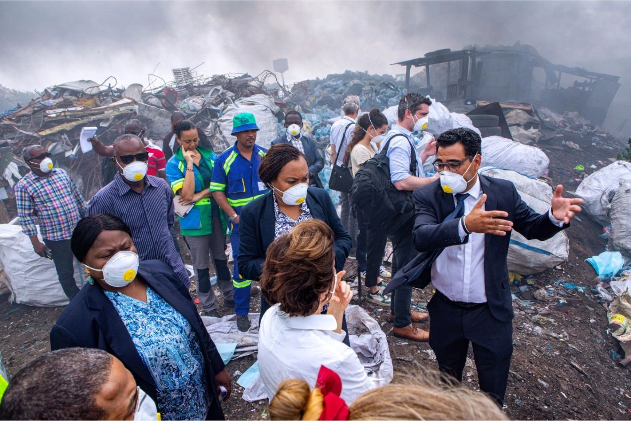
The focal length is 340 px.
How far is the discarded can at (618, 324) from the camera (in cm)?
358.4
